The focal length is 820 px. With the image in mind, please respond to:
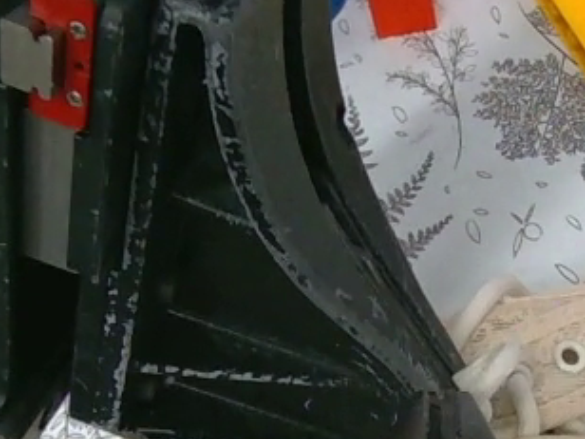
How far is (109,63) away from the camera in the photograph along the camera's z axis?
0.361 ft

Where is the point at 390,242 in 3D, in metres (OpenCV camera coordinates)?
(0.020, 0.005, 0.169)

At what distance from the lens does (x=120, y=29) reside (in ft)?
0.353

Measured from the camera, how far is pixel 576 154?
0.293 metres

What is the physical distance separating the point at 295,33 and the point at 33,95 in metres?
0.044

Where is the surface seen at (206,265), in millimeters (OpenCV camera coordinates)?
(-16, 9, 160)

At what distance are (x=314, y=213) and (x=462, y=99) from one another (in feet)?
0.620

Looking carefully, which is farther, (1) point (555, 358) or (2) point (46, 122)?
(1) point (555, 358)

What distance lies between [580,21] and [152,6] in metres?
0.231

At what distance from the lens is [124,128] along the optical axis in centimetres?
12.0

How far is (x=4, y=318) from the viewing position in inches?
5.61

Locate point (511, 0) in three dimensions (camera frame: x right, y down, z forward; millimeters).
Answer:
(90, -89, 335)

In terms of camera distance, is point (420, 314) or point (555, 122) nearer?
point (420, 314)

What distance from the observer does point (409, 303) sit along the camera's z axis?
0.169m

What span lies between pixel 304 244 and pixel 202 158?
21mm

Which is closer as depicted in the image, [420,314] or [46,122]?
[46,122]

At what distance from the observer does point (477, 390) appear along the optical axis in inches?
7.22

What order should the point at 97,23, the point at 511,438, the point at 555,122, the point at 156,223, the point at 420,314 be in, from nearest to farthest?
the point at 97,23
the point at 156,223
the point at 420,314
the point at 511,438
the point at 555,122

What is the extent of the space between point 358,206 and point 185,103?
0.047m

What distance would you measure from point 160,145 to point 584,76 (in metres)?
0.228

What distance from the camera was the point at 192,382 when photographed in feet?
0.570

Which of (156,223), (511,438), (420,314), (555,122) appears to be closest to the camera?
(156,223)

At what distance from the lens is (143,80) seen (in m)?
0.120
